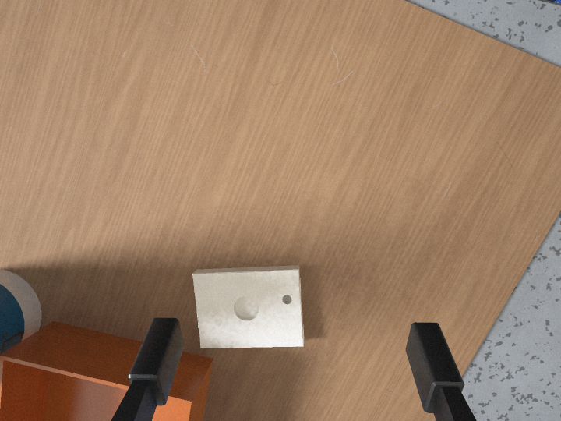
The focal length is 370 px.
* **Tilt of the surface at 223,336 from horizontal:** 0°
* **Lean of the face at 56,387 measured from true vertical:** 90°
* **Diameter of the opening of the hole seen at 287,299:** 0.2 inches
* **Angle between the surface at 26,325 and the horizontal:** 89°
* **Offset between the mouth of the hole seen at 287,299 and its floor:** 0.2 inches
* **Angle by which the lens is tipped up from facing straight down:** 10°
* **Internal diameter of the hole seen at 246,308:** 0.6 inches
